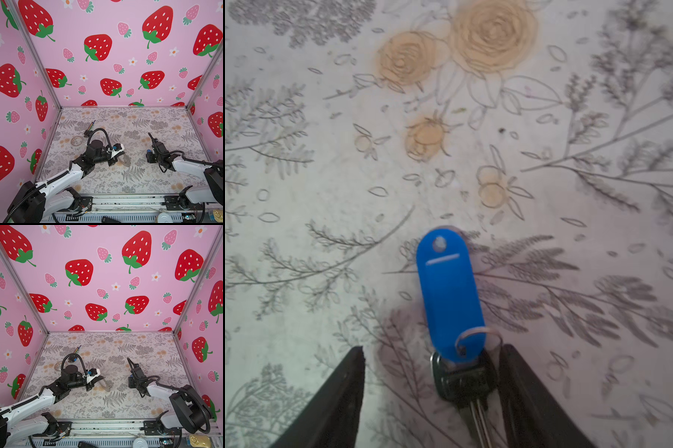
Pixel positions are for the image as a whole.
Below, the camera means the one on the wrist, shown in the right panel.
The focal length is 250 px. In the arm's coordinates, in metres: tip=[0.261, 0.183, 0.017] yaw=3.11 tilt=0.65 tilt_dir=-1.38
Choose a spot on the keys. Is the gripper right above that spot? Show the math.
Keys: at (461, 382)
Where the gripper would land: (432, 354)
Offset right in the picture ≈ 0.011 m
Offset up in the picture ≈ -0.009 m
Picture right, in the arm's axes = (cos(yaw), sin(yaw)) = (cos(3.11), sin(3.11)) = (-1.000, 0.032)
Picture up, in the arm's axes = (-sin(yaw), cos(yaw)) = (-0.032, -1.000)
Move = offset right * picture right + offset up * picture up = 0.011 * (-1.000, 0.032) + (-0.009) * (-0.032, -1.000) = (-0.011, 0.009) m
New position = tip + move = (0.261, 0.183) + (-0.011, 0.009) = (0.250, 0.192) m
Distance to move = sqrt((-0.011)^2 + 0.009^2) = 0.014 m
Lined up (within 0.02 m)? 0.014 < 0.02, so yes
